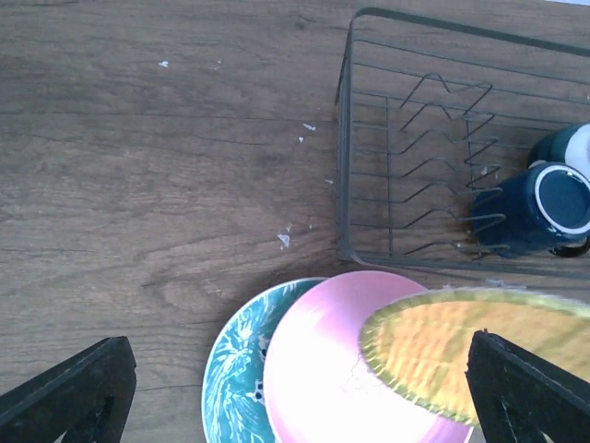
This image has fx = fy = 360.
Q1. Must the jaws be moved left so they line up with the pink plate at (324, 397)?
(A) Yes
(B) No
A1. (B)

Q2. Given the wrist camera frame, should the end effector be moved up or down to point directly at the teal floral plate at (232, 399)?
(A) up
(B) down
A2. (B)

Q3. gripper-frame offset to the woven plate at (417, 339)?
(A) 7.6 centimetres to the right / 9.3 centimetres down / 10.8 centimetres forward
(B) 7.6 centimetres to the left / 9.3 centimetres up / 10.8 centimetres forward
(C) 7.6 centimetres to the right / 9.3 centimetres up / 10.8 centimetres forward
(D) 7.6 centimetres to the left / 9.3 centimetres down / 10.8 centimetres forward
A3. (A)

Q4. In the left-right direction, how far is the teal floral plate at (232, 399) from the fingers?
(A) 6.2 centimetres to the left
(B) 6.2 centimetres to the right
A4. (A)

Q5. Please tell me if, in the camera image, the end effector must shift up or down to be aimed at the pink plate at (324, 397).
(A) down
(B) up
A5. (A)

